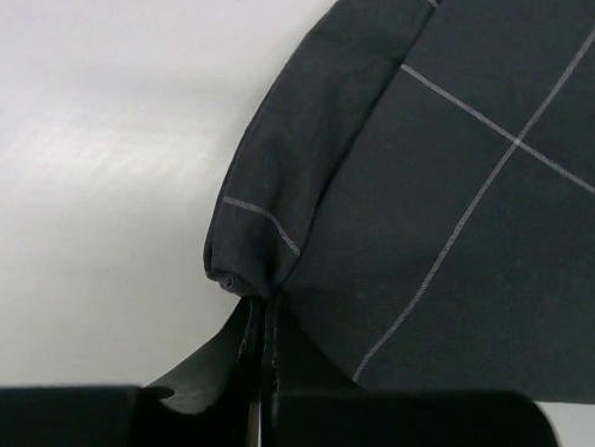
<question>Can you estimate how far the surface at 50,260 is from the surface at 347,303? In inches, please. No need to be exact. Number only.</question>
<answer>4</answer>
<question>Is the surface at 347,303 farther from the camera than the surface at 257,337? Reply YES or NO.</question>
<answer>YES</answer>
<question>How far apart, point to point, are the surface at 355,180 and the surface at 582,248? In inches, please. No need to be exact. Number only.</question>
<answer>3</answer>
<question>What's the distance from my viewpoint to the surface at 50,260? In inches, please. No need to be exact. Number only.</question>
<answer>6</answer>
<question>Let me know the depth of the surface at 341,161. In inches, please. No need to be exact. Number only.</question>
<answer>6</answer>
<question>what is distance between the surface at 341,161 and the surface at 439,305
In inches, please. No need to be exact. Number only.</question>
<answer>2</answer>
